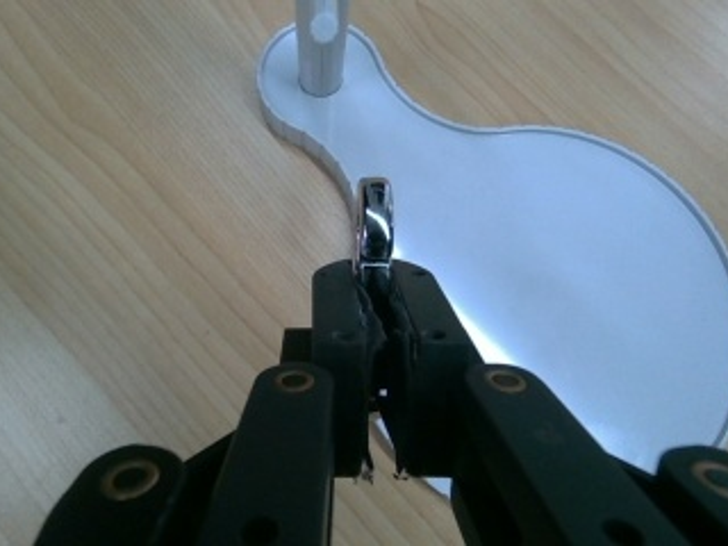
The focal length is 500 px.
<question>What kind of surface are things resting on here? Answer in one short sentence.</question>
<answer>They are on a light wood-grain surface.</answer>
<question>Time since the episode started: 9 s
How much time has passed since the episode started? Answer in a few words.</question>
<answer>9 seconds</answer>
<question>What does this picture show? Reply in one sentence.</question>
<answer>A black gripper holds a small shiny metal object above a pale, curvy-edged base with an upright post, on a wood-grain surface.</answer>
<question>distance from camera to the upright pole @ (319, 44) in centimeters? No need to be exact. Say it as you would aloud.</question>
<answer>nineteen centimetres</answer>
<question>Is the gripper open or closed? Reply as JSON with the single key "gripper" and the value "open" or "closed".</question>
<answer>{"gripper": "closed"}</answer>
